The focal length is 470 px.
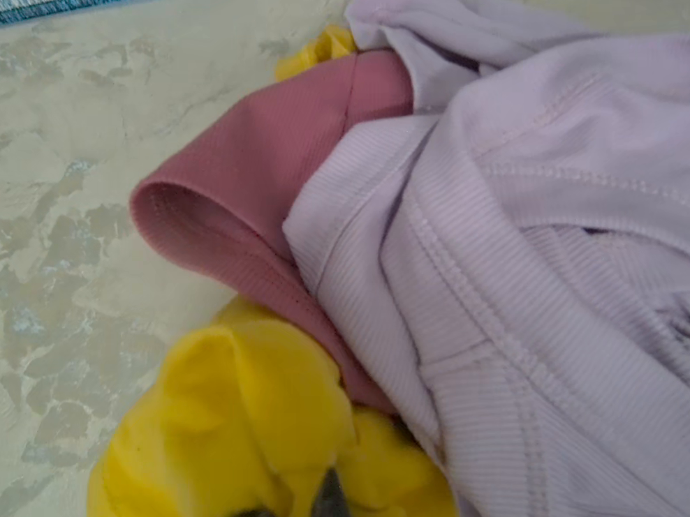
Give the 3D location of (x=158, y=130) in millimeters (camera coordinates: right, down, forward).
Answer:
(-131, -83, 312)

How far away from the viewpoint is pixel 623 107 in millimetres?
183

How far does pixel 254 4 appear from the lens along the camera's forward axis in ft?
1.146

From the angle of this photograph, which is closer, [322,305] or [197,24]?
[322,305]

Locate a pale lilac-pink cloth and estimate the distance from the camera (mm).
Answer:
[573, 220], 171 mm

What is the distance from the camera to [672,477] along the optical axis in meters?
0.154

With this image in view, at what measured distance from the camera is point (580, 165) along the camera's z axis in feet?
0.594

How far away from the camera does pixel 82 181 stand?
0.984ft

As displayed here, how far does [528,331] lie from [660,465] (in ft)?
0.163

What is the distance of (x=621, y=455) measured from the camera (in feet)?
0.500

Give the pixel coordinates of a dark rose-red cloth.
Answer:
(253, 178)

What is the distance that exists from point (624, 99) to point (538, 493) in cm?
13.2

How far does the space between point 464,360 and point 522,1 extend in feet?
0.933

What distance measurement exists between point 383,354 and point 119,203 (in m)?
0.213

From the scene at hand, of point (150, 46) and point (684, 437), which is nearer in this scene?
point (684, 437)

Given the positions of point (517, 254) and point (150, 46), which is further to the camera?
point (150, 46)

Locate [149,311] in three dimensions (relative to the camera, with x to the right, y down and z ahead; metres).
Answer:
(-0.116, 0.029, 0.268)

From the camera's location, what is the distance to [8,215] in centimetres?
29.2

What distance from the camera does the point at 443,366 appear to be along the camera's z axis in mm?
165
